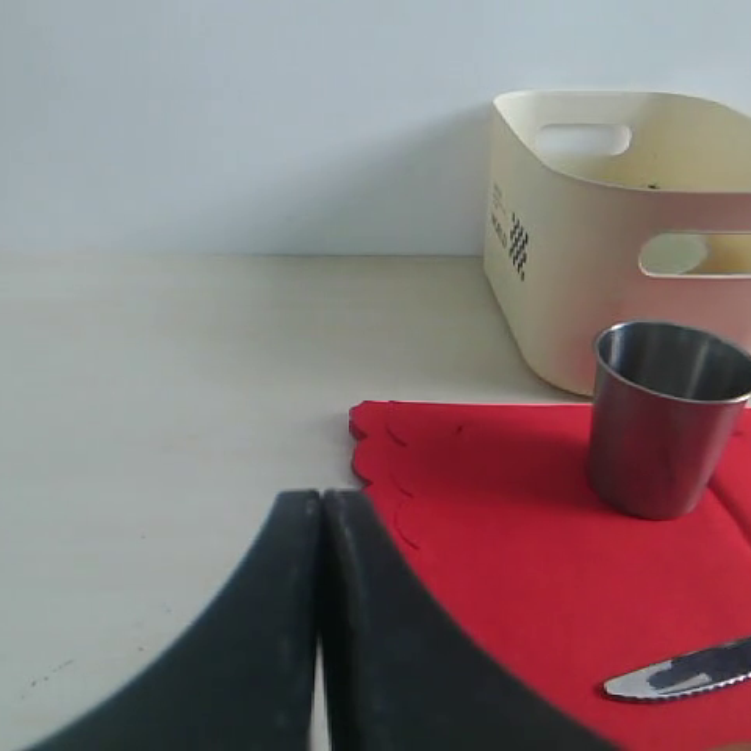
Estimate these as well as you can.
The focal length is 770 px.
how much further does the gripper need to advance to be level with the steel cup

approx. 21.1 centimetres

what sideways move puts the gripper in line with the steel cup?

right 15.3 centimetres

